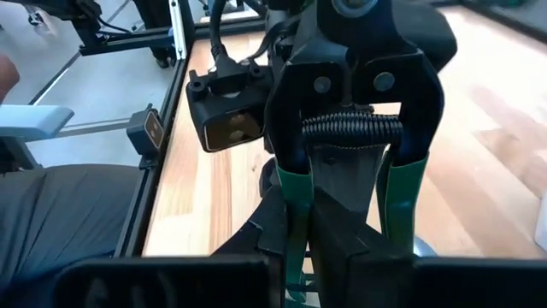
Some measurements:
how far away is the spot at (415, 22) from the camera in this shot
Answer in inches. Leave out the unit.
4.1
The spot at (512, 127) vs the spot at (64, 167): is the first one nearer the camera?
yep
Which has the lower depth value, the spot at (102, 93) or the spot at (305, 127)?
spot at (305, 127)
Guess how far the spot at (99, 239) is from the lens. Answer in inches. Leave out the unit.
24.4
The spot at (93, 201) — depth, in inches? Leave out the unit.
24.3
Straight-line distance, the spot at (102, 93) to the spot at (64, 167), in inches? Leave out the unit.
78.3
Not the pixel distance, the real one: how far is the spot at (512, 127) from the spot at (93, 201), in inches? Leave out the unit.
30.8
